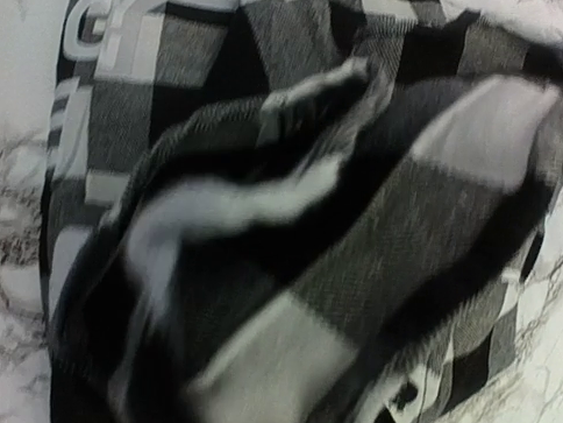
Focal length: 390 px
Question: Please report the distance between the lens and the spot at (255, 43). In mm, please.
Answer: Measured from the camera, the spot at (255, 43) is 139 mm away.

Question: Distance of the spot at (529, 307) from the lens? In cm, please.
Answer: In this image, the depth of the spot at (529, 307) is roughly 23.4 cm.

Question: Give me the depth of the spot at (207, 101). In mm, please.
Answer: The camera sees the spot at (207, 101) at a depth of 145 mm.

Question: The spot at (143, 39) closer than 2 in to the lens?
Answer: no

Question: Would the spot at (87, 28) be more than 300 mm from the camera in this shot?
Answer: no

